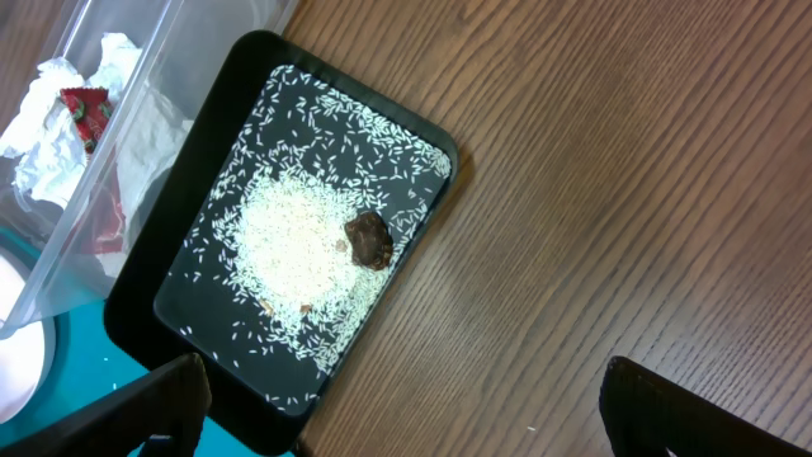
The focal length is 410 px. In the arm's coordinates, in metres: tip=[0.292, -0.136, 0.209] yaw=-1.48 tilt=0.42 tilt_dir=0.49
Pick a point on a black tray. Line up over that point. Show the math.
Black tray: at (156, 281)
Spot straight below the gripper: (453, 260)
Error right in the image ~ -0.253 m
Error up in the image ~ -0.024 m
Image right, in the arm's axes = (cos(yaw), sin(yaw)) = (cos(-1.48), sin(-1.48)) = (0.091, -0.996)
Image up, in the arm's axes = (-sin(yaw), cos(yaw)) = (0.996, 0.091)
Move = error right * image right + error up * image up = -0.253 * (0.091, -0.996) + (-0.024) * (0.996, 0.091) = (-0.047, 0.250) m
Target = tip + move = (0.292, -0.136) + (-0.047, 0.250) = (0.245, 0.114) m
Length of the move = sqrt((-0.047)**2 + 0.250**2) = 0.254 m
Lined up already (within 0.02 m)? 0.254 >= 0.02, so no
